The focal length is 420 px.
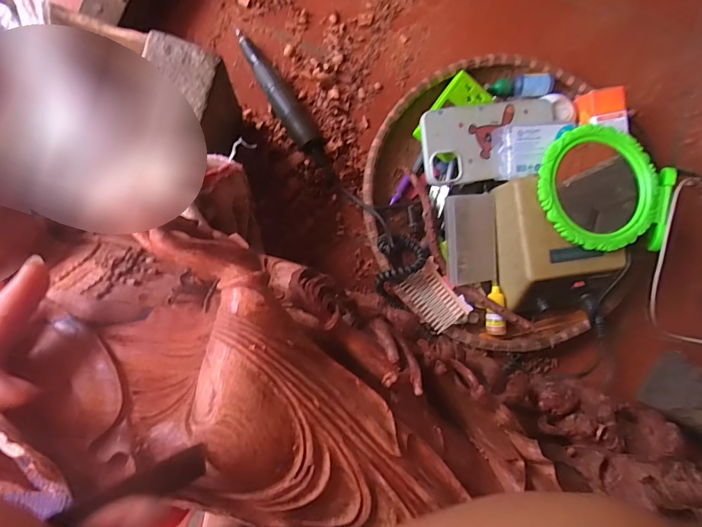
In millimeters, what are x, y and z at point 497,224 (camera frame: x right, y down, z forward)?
(164, -44, 467)

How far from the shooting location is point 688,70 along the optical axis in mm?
518

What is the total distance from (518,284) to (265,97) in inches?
13.73

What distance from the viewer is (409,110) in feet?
1.553

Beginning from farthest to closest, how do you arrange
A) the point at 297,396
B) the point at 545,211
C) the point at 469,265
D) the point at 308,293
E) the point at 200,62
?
the point at 469,265
the point at 545,211
the point at 200,62
the point at 308,293
the point at 297,396

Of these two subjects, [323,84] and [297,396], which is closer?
[297,396]

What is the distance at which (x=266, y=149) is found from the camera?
46.4 cm

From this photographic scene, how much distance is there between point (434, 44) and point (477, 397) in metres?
0.420

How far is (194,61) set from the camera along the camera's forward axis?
13.45 inches

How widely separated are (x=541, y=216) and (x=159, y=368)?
0.376m

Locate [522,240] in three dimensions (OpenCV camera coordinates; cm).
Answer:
(17.6, -2.3, 42.7)

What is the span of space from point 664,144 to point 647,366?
0.273 metres

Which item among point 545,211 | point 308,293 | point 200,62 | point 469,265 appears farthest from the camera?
point 469,265

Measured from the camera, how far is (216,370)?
175 mm

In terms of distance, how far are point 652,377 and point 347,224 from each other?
0.414 metres

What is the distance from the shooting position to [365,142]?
0.487 m

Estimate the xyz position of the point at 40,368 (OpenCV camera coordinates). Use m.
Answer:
(-0.135, 0.045, 0.181)

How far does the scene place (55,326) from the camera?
18.9 cm

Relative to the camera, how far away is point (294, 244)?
471 millimetres

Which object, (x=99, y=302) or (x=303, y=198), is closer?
(x=99, y=302)

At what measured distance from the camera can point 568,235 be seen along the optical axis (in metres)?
0.414

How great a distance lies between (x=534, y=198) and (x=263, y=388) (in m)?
0.352

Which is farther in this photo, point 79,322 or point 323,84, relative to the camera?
point 323,84
